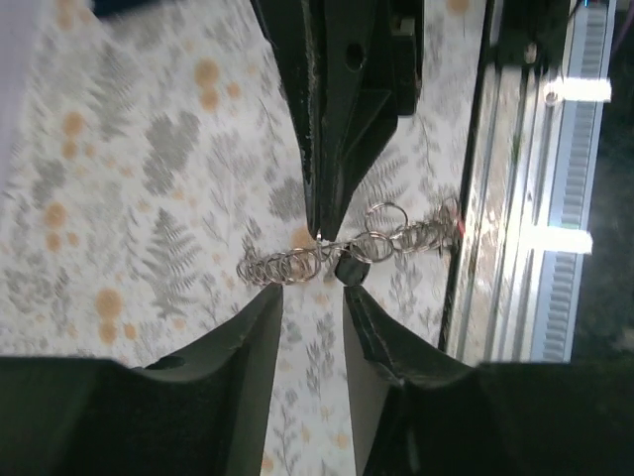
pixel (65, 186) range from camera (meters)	0.597
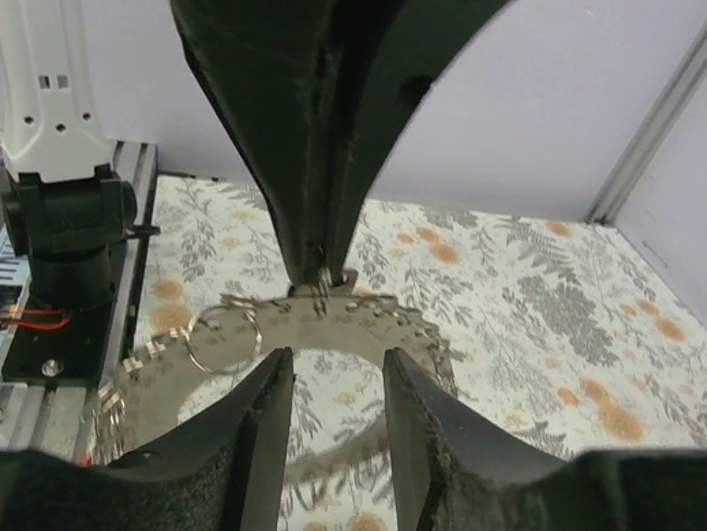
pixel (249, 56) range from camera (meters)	0.086
